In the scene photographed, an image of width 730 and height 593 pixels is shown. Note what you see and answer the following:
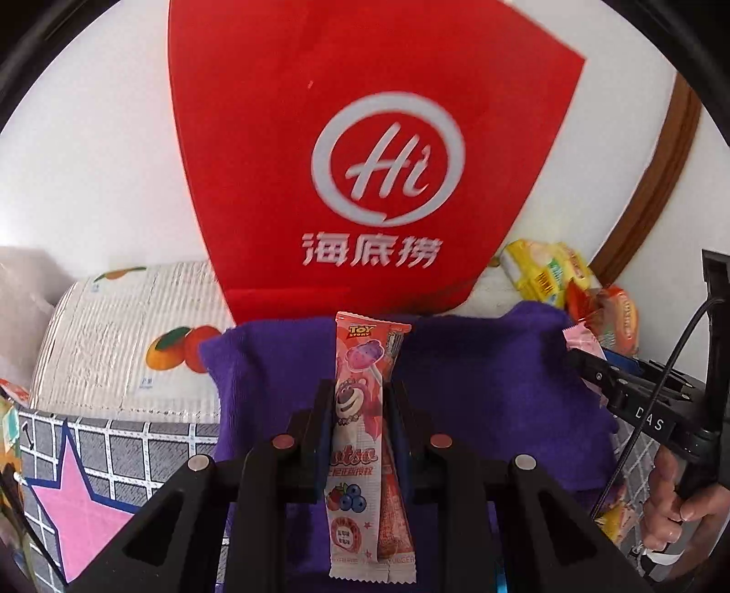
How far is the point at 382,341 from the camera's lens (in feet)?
0.408

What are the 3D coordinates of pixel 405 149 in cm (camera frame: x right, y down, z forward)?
(2.3, -8.6, 12.5)

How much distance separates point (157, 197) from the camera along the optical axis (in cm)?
21.1

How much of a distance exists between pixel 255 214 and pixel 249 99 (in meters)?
0.069

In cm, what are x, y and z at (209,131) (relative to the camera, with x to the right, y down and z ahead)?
(-7.3, -8.9, 9.8)

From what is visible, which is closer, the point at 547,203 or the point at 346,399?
the point at 346,399

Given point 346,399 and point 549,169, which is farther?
point 549,169

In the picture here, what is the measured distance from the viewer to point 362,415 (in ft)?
0.327

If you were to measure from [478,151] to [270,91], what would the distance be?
115 millimetres

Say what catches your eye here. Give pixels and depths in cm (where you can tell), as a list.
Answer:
- pink star (77, 510)
- purple towel (479, 388): 22.6 cm
- long lollipop packet (360, 438): 9.4 cm
- white quilted cover (122, 337): 20.6 cm
- red bag (346, 136): 11.6 cm

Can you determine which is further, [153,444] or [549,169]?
[549,169]

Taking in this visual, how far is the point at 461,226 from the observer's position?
0.582 feet

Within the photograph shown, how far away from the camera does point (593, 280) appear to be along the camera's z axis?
320 mm

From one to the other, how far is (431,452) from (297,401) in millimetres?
144

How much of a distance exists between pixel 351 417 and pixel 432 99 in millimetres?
148

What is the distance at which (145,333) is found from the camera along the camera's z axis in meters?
0.216

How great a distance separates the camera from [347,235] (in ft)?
0.568

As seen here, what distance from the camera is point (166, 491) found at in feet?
0.158
